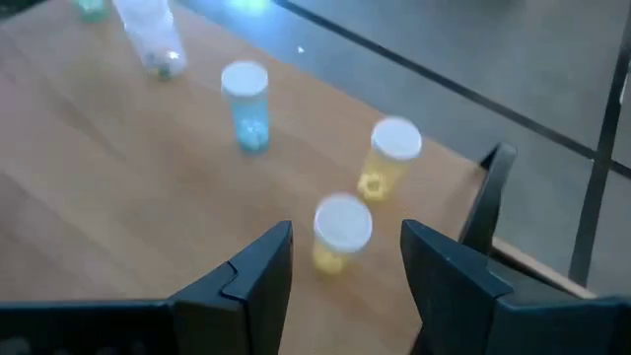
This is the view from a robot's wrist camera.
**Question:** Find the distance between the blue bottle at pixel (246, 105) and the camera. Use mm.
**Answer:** 184 mm

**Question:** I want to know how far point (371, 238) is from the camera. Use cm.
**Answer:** 21 cm

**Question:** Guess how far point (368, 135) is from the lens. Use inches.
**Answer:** 10 in

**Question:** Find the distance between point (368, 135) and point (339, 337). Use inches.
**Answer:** 6 in

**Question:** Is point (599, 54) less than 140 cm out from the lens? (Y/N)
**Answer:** N

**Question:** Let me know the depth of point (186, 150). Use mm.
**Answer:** 227 mm

